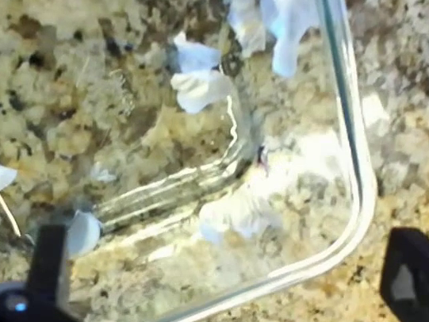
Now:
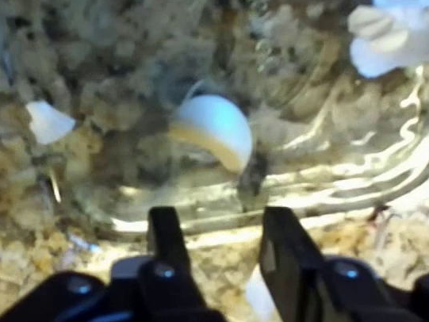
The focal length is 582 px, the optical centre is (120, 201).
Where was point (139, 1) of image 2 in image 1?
[64, 69]
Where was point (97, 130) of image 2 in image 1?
[65, 158]
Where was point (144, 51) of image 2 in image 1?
[78, 97]
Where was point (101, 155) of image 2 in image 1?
[73, 174]
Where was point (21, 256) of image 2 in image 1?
hidden
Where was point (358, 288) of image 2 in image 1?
on the gripper
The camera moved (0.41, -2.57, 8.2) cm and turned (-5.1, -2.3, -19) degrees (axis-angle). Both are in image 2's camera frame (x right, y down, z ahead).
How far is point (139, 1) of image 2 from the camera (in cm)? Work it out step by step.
Same point in image 1: (64, 69)
Lens distortion: small
With the camera's turn undone = (64, 69) rotated by (5.1, 2.3, 19) degrees = (142, 7)
Shift in y = 7 - 1 = 6 px, too small to triangulate
Depth: about 15.9 cm
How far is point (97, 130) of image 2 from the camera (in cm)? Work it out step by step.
Same point in image 1: (65, 158)
Lens distortion: small
With the camera's turn undone = (65, 158) rotated by (5.1, 2.3, 19) degrees = (113, 95)
Shift in y = 95 - 130 = -35 px
Pixels from centre = 95 - 201 = -106 px
Depth = (focal length * move down - pixels from centre * move ahead) / shift = (582 * (-2.57) - (-106) * 8.2) / (-35) = (-1495.74 - (-869.2)) / (-35) = -626.54 / (-35) = 17.9 cm
